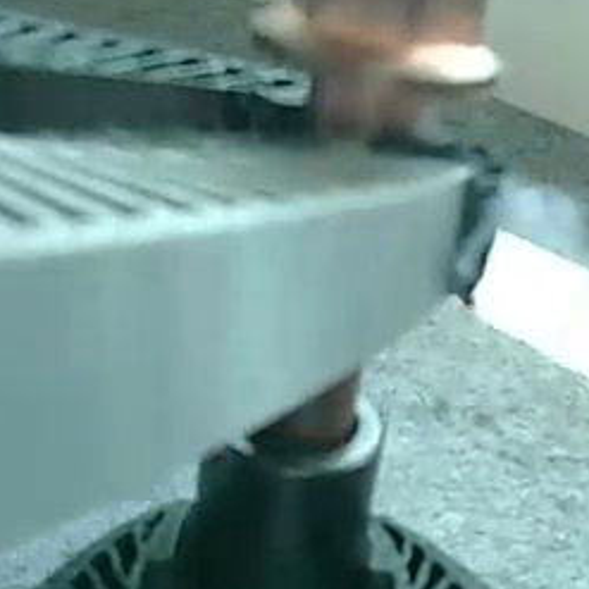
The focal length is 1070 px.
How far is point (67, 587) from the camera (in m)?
0.109
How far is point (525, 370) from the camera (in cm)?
35.5
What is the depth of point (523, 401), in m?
0.342
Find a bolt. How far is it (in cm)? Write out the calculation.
Location: (385, 8)
Opposite edges: (266, 45), (484, 7)
Size in the image = sqrt((484 - 266)^2 + (45 - 7)^2) = 221 px
True size: about 1.9 cm
Depth = focal length * true size / size in the image = 1070 * 1.9 / 221 = 9.2 cm
